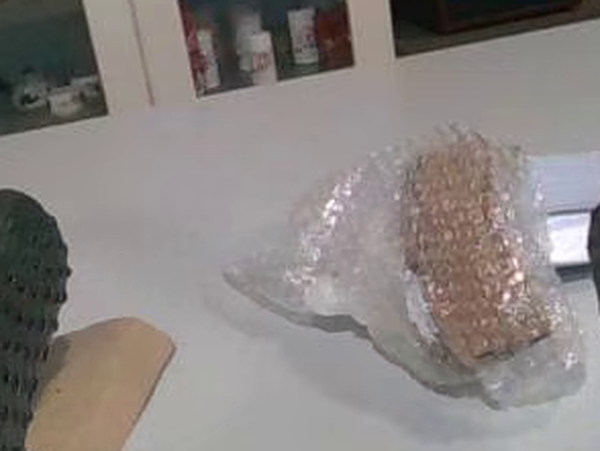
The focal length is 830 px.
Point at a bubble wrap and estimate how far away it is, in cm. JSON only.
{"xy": [419, 243], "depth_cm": 30.3}
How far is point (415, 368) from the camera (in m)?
0.306
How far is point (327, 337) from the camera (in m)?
0.350
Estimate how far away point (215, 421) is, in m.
0.307
